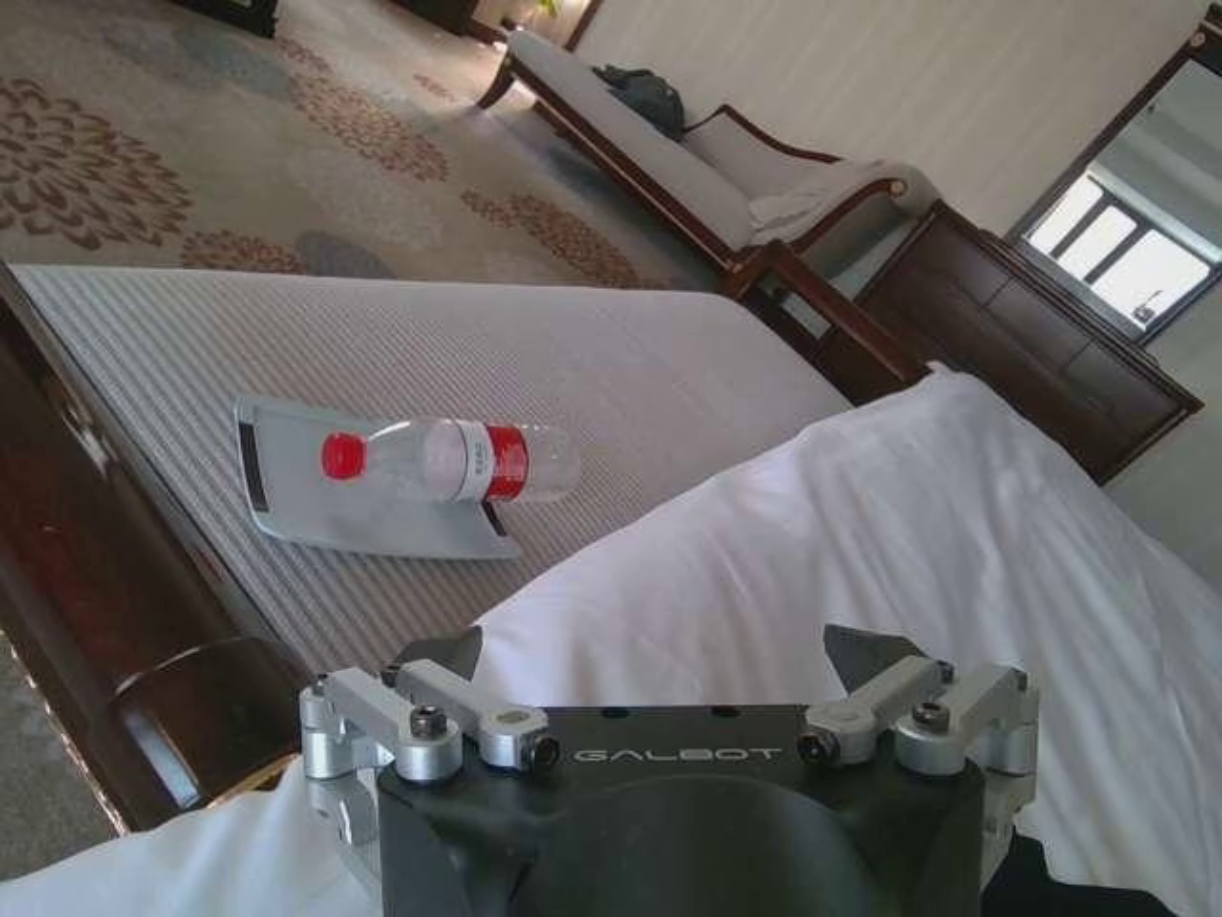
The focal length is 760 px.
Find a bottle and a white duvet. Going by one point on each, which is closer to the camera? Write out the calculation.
Bottle: pixel (434, 459), depth ≈ 54.5 cm
White duvet: pixel (923, 516), depth ≈ 67.8 cm
Compare the depths: 54.5 < 67.8
Closer to the camera: bottle
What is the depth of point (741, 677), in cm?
32.5
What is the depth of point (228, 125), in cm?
190.0
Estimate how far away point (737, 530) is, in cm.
44.3
